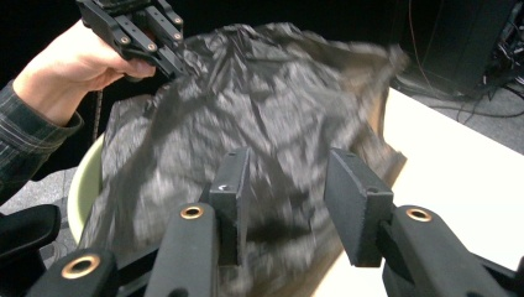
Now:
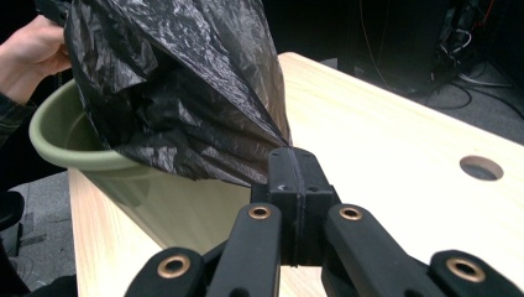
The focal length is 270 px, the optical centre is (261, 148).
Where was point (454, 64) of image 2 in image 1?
[511, 66]
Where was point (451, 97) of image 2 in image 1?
[505, 103]
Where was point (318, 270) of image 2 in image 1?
out of view
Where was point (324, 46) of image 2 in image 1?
[364, 42]
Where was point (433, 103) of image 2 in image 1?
[482, 109]
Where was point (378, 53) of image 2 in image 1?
[424, 52]
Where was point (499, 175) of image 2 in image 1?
out of view
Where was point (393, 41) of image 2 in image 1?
[443, 39]
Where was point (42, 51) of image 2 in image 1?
[81, 76]
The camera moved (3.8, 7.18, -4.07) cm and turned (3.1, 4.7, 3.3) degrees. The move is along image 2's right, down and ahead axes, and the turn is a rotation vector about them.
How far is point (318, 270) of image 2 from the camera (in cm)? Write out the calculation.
Match in image 1: out of view, so can't triangulate
Depth by eye ≈ 29.6 cm
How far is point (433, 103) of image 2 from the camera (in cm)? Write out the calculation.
Match in image 1: (482, 109)
Lens distortion: small
Corrected for the turn = (482, 109) rotated by (-3.1, -4.7, -3.3) degrees = (444, 114)
Disparity in x = 444 − 433 = 11 px
Pixels from centre = 444 − 261 = 183 px
Depth = (focal length × move right − pixels from centre × move ahead) / disparity = (270 × 3.8 − 183 × (-4.07)) / 11 = (1026 − (-744.81)) / 11 = 1770.81 / 11 = 161.0 cm
